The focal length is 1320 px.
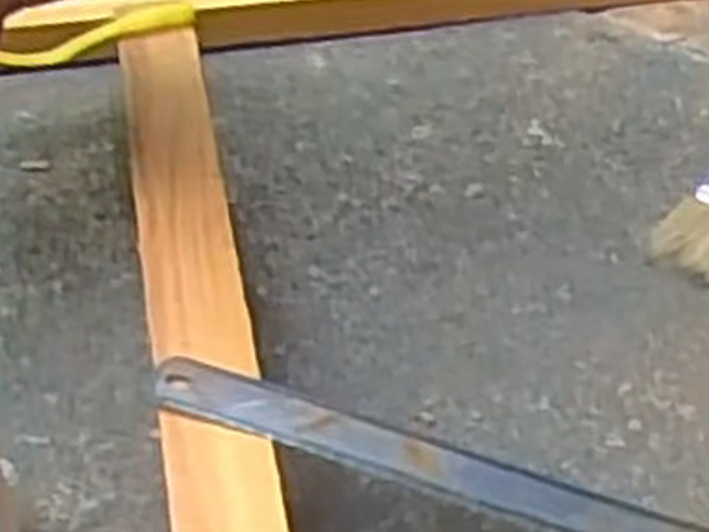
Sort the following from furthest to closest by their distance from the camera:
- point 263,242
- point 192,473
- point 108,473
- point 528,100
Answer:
1. point 528,100
2. point 263,242
3. point 108,473
4. point 192,473

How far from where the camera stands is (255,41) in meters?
0.662

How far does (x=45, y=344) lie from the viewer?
518 mm

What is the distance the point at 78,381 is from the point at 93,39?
6.86 inches

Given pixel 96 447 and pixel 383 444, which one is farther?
pixel 96 447

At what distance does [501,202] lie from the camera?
0.568 m

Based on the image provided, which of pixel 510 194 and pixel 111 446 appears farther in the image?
pixel 510 194

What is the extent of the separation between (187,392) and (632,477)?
0.156 meters

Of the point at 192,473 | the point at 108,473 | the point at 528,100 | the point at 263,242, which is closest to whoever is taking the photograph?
the point at 192,473

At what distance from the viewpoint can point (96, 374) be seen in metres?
0.504

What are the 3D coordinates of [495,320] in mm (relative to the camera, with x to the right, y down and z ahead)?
(55, 21, 516)

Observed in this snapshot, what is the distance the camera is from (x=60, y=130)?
2.034 ft

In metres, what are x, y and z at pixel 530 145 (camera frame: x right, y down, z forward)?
(0.080, -0.055, 0.597)

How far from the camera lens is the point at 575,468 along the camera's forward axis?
463mm

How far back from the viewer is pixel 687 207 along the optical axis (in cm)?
54.2

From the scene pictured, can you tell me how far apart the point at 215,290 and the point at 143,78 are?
133mm

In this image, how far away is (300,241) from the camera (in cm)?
55.4

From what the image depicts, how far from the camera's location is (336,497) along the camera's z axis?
0.451 meters

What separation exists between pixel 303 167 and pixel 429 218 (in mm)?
67

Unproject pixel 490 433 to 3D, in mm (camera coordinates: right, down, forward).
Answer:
(49, 60, 474)

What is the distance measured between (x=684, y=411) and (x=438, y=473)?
4.57 inches

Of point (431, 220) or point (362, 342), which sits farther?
point (431, 220)

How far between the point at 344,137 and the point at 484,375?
161 millimetres
